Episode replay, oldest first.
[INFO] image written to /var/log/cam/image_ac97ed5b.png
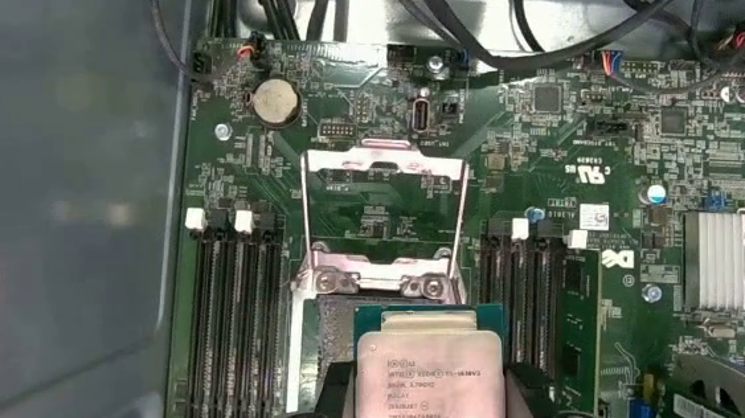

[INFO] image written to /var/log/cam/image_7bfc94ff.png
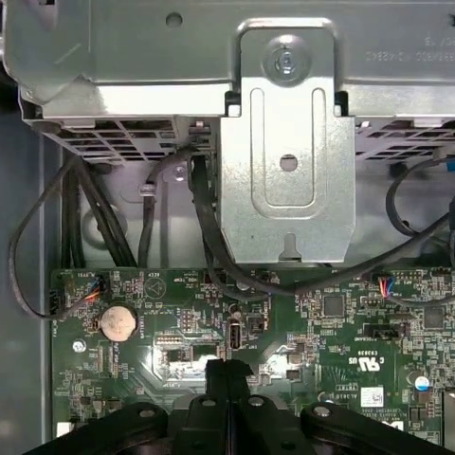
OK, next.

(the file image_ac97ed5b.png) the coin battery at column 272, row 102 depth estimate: 23.3cm
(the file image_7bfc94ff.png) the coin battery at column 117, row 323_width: 2.0cm
